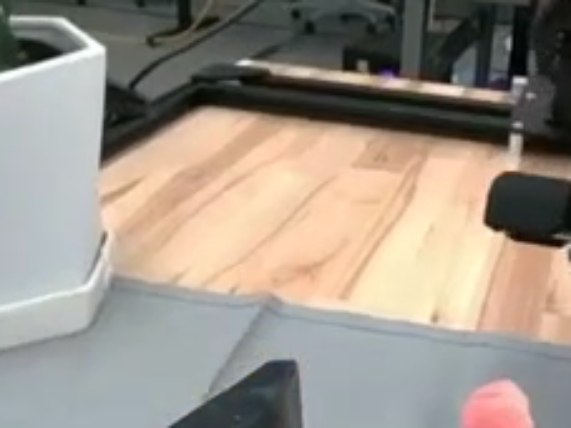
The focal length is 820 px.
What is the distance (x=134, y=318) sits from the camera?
45.1 cm

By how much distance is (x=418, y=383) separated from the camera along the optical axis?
1.292 feet

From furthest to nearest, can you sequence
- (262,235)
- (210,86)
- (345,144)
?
(210,86) → (345,144) → (262,235)

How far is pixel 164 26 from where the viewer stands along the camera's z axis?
15.439 ft

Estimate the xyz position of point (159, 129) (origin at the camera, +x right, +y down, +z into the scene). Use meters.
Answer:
(-0.109, -0.074, 0.755)

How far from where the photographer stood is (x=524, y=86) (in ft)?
2.64

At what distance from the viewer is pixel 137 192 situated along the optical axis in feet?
2.02

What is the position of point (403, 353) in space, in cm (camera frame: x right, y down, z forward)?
(6.2, 7.3, 41.8)

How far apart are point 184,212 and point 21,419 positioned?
0.23 m

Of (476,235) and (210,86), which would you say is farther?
(210,86)

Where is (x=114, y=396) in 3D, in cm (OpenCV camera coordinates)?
(-7.8, 8.5, 38.8)

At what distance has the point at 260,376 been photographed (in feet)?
0.33

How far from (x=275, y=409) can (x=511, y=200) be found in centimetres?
28.8

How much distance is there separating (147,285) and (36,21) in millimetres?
157

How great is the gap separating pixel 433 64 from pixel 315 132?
1.81 metres

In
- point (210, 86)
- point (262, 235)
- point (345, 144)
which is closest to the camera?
point (262, 235)

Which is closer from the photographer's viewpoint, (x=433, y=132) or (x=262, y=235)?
(x=262, y=235)

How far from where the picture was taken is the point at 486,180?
657 millimetres

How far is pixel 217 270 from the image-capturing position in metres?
0.51

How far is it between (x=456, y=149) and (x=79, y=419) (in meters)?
0.45

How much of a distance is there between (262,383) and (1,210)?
1.054ft

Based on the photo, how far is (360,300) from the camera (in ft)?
1.54
